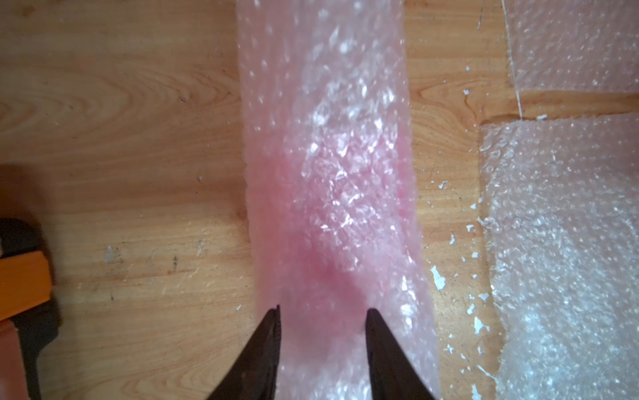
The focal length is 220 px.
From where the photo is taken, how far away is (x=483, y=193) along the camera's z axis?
0.187 metres

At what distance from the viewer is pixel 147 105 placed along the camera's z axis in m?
0.170

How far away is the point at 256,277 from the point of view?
0.583 feet

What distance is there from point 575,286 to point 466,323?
0.335 ft

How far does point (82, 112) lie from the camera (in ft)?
0.548

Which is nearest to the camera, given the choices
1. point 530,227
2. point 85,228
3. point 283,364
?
point 283,364

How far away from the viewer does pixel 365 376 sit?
0.539 feet

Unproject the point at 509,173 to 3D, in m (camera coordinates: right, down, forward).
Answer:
(0.157, -0.016, 0.187)

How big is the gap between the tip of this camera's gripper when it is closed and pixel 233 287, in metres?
0.109

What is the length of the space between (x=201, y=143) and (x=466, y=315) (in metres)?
0.252

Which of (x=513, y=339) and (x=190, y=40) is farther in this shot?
(x=513, y=339)

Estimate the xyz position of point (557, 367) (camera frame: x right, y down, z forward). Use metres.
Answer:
(0.205, 0.141, 0.194)

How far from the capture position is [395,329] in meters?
0.156

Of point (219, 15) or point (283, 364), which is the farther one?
point (219, 15)

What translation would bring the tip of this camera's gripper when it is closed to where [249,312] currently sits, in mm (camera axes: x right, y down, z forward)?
(-58, 37, 83)

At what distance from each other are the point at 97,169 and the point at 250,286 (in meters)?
0.142

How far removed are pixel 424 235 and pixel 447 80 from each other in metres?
0.121

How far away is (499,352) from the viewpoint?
19.1cm

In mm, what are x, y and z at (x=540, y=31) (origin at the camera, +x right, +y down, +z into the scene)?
(183, -127, 187)

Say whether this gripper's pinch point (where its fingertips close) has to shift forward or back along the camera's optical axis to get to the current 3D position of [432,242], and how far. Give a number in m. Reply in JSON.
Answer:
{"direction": "forward", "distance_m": 0.090}

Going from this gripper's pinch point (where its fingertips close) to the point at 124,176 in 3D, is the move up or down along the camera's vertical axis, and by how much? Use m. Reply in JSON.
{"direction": "up", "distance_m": 0.063}

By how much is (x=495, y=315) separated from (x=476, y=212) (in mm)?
84

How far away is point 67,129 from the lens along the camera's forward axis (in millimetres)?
167

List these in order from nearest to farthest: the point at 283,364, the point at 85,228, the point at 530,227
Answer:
1. the point at 283,364
2. the point at 85,228
3. the point at 530,227

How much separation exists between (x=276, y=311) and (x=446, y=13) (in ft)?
0.776

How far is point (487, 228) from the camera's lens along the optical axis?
188 mm
